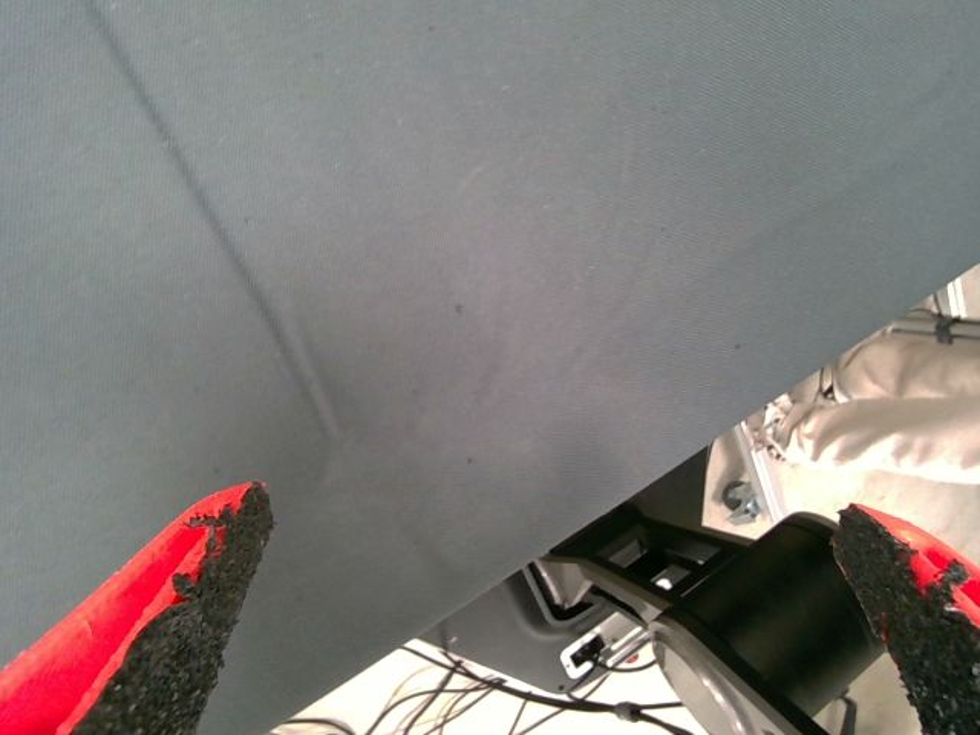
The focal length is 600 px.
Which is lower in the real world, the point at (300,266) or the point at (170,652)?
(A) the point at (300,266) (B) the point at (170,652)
(A) the point at (300,266)
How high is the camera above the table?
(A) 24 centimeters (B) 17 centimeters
(B) 17 centimeters
